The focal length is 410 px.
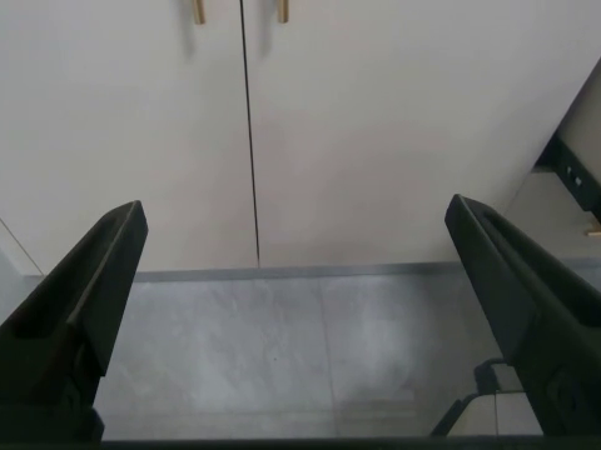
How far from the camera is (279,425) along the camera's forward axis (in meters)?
0.654

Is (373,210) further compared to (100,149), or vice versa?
(373,210)

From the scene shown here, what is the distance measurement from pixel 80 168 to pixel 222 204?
0.195m

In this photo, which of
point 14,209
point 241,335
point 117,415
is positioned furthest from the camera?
point 241,335

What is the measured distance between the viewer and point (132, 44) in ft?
1.323

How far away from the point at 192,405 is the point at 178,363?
0.258ft

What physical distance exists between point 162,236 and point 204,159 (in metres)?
0.174

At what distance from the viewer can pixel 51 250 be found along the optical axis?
627 mm

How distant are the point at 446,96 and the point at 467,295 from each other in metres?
0.482

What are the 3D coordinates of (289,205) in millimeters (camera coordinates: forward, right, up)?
(614, -17, 29)

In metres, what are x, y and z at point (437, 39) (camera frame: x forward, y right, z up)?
(0.445, 0.143, 0.196)

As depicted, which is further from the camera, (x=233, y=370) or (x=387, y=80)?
(x=233, y=370)

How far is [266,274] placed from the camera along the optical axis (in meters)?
0.832

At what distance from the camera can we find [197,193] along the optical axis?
1.873 feet

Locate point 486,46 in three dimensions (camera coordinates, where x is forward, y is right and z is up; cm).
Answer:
(45.9, 20.0, 19.3)

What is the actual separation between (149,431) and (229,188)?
414 millimetres

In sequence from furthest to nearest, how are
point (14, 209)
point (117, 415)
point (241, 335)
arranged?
point (241, 335)
point (117, 415)
point (14, 209)

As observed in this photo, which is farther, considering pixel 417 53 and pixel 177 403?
pixel 177 403

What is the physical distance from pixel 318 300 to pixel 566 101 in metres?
0.506

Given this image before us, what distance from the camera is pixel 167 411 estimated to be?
65.2cm

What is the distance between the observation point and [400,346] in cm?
76.3

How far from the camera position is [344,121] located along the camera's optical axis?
51.1 centimetres

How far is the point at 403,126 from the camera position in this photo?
1.733ft
